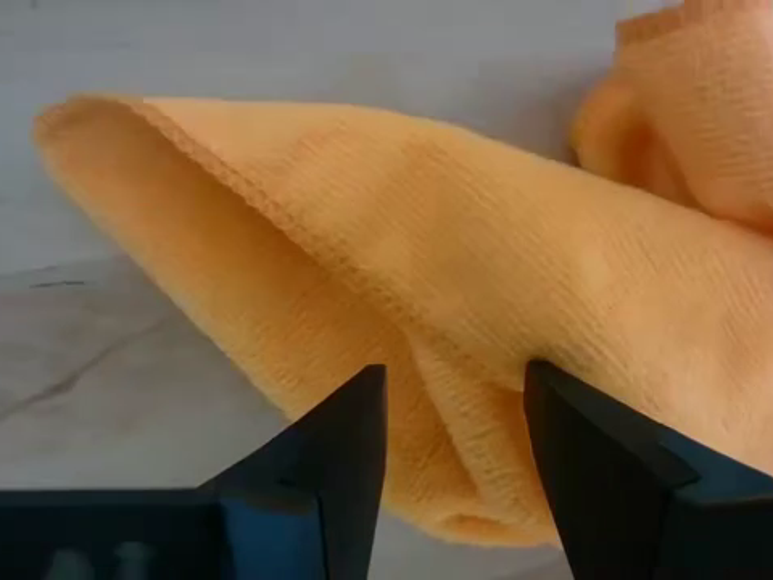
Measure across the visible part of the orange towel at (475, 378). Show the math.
Physical size ≈ 9.5 cm
Edge pixels: (470, 134), (479, 541)
Size in the image = √((479 - 470)² + (541 - 134)²) = 407 px
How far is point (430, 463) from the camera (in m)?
0.121
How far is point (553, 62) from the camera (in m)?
0.149
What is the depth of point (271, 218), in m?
0.105
